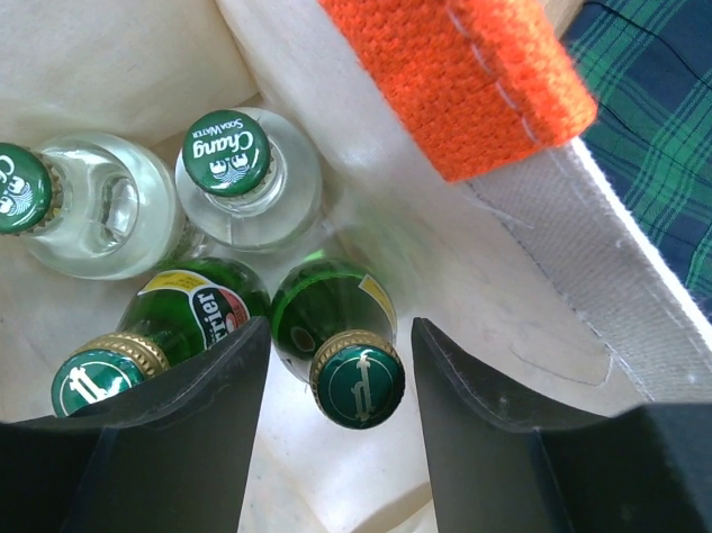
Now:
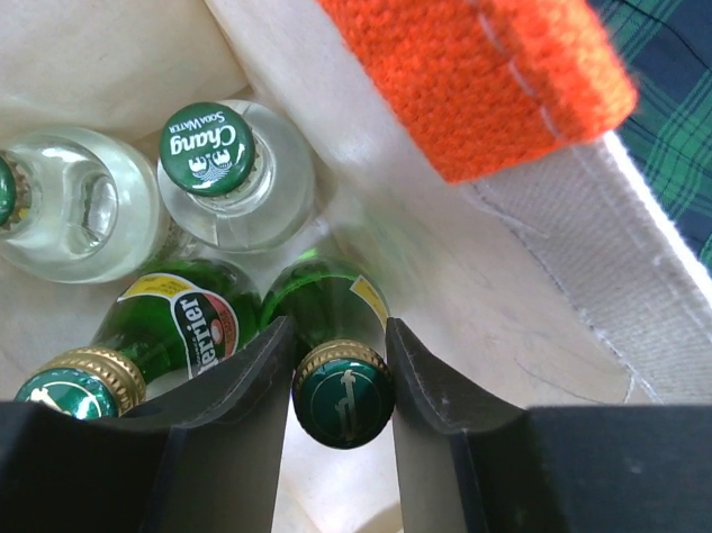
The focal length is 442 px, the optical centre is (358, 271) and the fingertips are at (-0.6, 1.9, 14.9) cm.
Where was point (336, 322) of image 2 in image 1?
[345, 316]
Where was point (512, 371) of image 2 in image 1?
[508, 361]
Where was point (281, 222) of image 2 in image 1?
[291, 222]
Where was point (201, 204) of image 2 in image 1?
[217, 204]
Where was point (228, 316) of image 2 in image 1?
[241, 311]
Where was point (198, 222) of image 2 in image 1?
[214, 221]
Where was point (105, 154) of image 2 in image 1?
[127, 158]
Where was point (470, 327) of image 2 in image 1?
[470, 323]
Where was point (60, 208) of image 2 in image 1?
[84, 208]
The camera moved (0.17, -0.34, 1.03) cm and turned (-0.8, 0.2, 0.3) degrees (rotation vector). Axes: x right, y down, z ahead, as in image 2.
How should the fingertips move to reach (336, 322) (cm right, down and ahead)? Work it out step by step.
Same point in image 1: (345, 316)
Lens distortion: small
With the camera's turn undone = (345, 316) rotated by (0.8, -0.2, -0.3) degrees = (344, 310)
Shift in y = 310 - 322 = -12 px
Pixels from centre = 310 - 271 = 39 px
Depth = (focal length · move down - pixels from centre · move ahead) / shift = (442 · (-0.34) - 39 · 1.03) / (-12) = (-150.28 - 40.17) / (-12) = -190.45 / (-12) = 15.9 cm
Right of the camera = (x - centre x) · depth / focal length = (336 - 358) · 15.9 / 442 = -0.8 cm
Down from the camera = (y - centre y) · depth / focal length = (322 - 271) · 15.9 / 442 = 1.8 cm
From the fingertips = (right, down, depth) - fingertips = (-0.8, 1.8, 15.9) - (-0.6, 1.9, 14.9) = (-0.2, -0.1, 1.0) cm
Between the fingers? maybe
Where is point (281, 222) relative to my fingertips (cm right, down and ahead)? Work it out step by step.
Same point in image 1: (291, 222)
Lens distortion: small
With the camera's turn undone = (291, 222) rotated by (0.8, -0.2, -0.3) degrees = (289, 216)
Shift in x = 289 - 281 = 8 px, too small to triangulate
Depth ≈ 18.2 cm
Right of the camera = (x - centre x) · depth / focal length = (281 - 358) · 18.2 / 442 = -3.2 cm
Down from the camera = (y - centre y) · depth / focal length = (222 - 271) · 18.2 / 442 = -2.0 cm
From the fingertips = (right, down, depth) - fingertips = (-3.2, -2.0, 18.2) - (-0.6, 1.9, 14.9) = (-2.6, -3.9, 3.3) cm
Between the fingers? no
